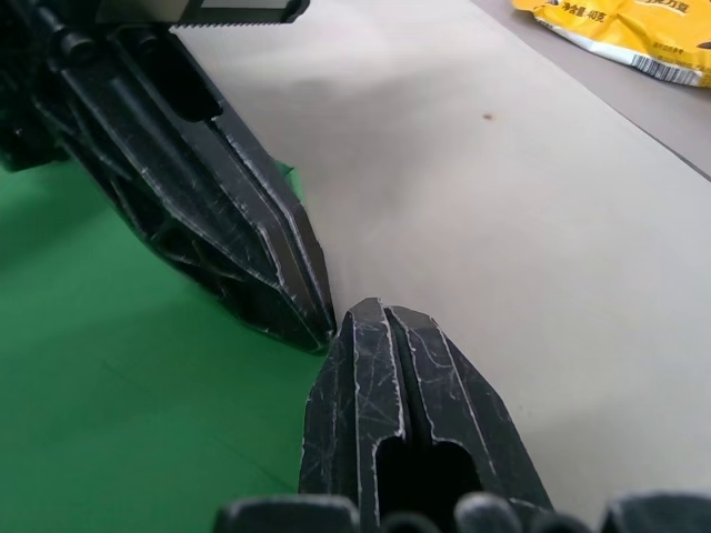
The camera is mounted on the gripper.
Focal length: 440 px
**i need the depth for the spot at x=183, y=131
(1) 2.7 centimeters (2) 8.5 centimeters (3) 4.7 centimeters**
2

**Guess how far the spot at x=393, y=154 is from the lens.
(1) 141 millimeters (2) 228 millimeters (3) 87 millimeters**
1

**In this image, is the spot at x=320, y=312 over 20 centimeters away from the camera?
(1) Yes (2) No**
2

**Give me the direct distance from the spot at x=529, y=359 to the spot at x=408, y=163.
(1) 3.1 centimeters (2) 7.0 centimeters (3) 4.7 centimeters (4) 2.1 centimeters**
2

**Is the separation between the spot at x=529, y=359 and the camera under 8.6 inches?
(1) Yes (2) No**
1

